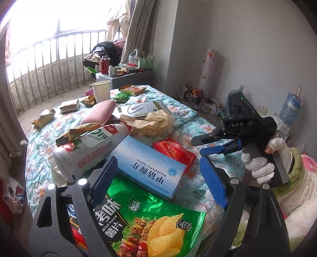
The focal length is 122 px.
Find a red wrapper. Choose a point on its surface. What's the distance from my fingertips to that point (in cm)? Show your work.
Where the fingertips would meet: at (159, 157), depth: about 13.1 cm
Red wrapper: at (174, 150), depth: about 23.9 cm
Ahead = object depth - fingertip depth = 23.9 - 13.1 = 10.8 cm
Right of the fingertips: about 3.1 cm
Down from the fingertips: about 1.5 cm
Distance = sqrt(ahead^2 + right^2 + down^2) = sqrt(10.8^2 + 3.1^2 + 1.5^2) = 11.3 cm
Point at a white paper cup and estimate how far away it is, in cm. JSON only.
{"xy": [101, 90], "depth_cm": 36.5}
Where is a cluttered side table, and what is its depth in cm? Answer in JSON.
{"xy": [123, 77], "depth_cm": 102.9}
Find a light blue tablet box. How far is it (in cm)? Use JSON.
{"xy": [148, 166], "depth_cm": 19.8}
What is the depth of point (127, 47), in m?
1.17
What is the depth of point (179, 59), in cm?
136.7
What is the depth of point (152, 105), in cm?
38.0
